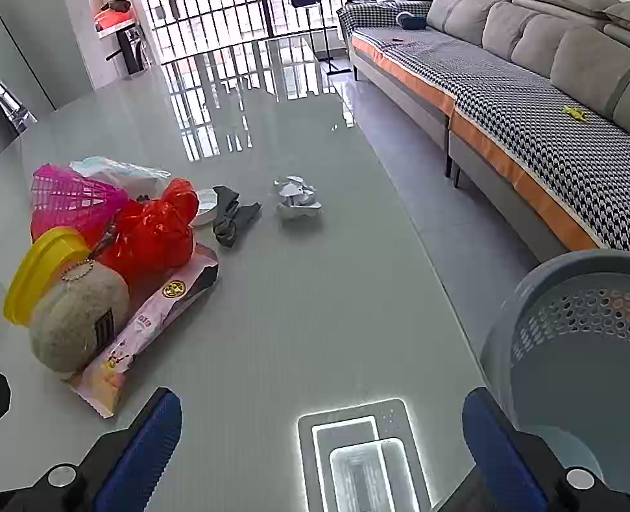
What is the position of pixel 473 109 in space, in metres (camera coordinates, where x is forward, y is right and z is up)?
(1.164, 0.508, 0.484)

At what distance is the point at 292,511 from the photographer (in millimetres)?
149

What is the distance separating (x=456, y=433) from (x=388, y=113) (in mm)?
2345

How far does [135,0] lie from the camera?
2727 millimetres

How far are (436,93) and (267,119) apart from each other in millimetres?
1142

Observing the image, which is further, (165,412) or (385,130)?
(385,130)

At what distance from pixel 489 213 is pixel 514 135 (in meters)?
0.496

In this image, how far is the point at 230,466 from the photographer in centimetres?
16.8

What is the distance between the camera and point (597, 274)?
0.868 feet

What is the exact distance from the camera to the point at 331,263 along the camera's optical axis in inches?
10.39

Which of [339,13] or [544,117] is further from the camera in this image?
[339,13]

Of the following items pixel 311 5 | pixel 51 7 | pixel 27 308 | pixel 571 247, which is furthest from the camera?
pixel 311 5

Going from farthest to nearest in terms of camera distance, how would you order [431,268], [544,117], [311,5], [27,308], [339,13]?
[311,5], [339,13], [544,117], [431,268], [27,308]

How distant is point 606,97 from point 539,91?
0.275m

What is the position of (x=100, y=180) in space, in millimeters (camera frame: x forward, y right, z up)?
(248, -150, 56)

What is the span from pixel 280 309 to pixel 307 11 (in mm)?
3902

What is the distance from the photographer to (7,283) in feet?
1.043

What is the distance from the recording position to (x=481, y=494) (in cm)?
14.2

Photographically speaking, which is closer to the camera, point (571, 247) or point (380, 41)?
point (571, 247)

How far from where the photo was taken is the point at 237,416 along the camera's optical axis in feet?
0.620

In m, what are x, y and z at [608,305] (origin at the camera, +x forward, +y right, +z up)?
(0.276, 0.255, -0.036)

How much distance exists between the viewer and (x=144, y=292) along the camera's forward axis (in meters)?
0.248

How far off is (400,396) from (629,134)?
1.371 metres
